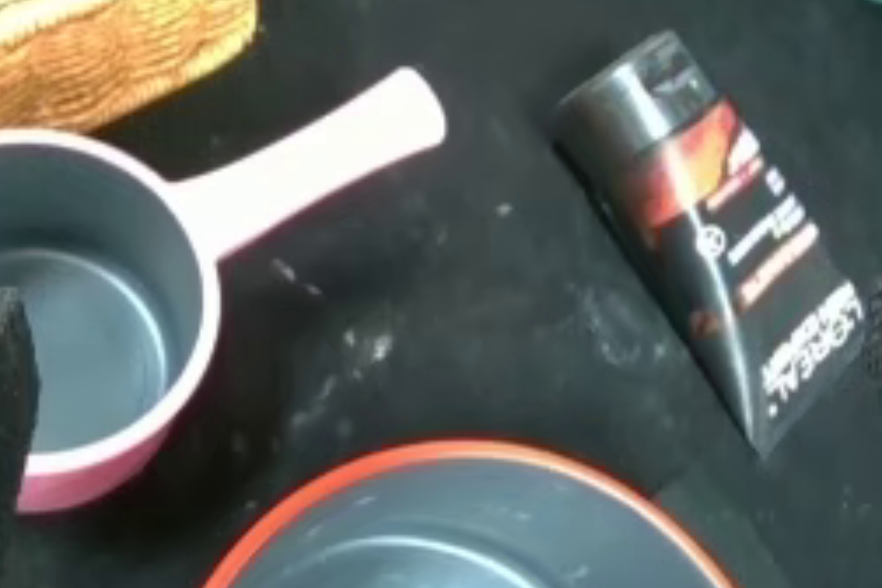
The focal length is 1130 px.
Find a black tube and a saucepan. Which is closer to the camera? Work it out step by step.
Black tube: pixel (712, 225), depth ≈ 34.8 cm
Saucepan: pixel (26, 211), depth ≈ 30.4 cm
Comparison: 30.4 < 34.8
Closer to the camera: saucepan
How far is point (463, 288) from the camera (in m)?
0.35
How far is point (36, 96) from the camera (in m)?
0.31
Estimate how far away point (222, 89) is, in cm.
36.1
